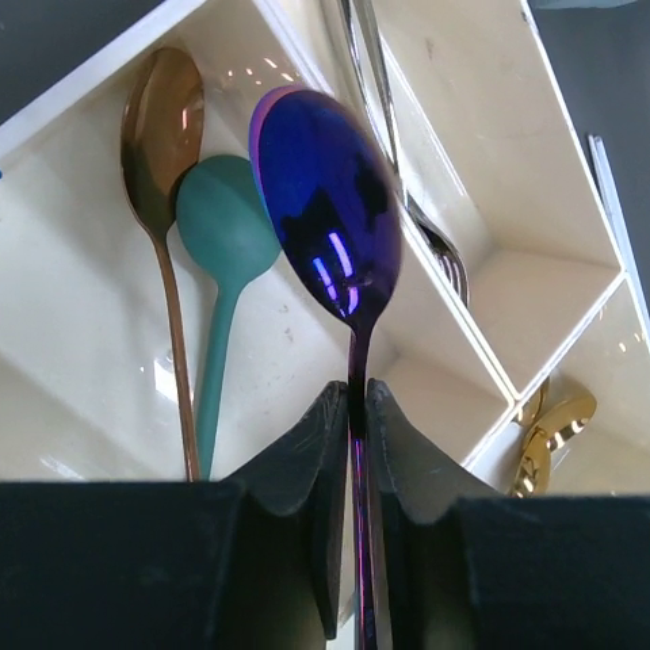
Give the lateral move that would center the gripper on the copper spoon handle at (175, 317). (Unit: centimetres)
left by 6
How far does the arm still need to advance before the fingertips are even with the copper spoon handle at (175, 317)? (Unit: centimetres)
3
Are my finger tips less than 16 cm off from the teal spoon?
yes
